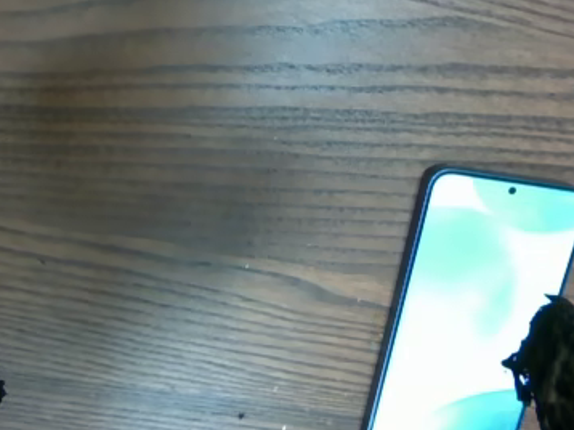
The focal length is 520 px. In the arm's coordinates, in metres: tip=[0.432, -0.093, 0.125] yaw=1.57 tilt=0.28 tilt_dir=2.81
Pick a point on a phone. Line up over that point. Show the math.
Phone: pixel (496, 227)
Where the gripper would land: (212, 182)
Error right in the picture ~ 0.124 m
Error up in the picture ~ -0.019 m
Picture right, in the arm's axes = (cos(yaw), sin(yaw)) = (cos(1.57), sin(1.57)) = (0.001, 1.000)
Picture up, in the arm's axes = (-sin(yaw), cos(yaw)) = (-1.000, 0.001)
Move = error right * picture right + error up * picture up = 0.124 * (0.001, 1.000) + (-0.019) * (-1.000, 0.001) = (0.019, 0.124) m
Goal = tip + move = (0.432, -0.093) + (0.019, 0.124) = (0.451, 0.031) m
Distance to move = sqrt(0.019**2 + 0.124**2) = 0.125 m
Lined up already (within 0.02 m)? 0.125 >= 0.02, so no
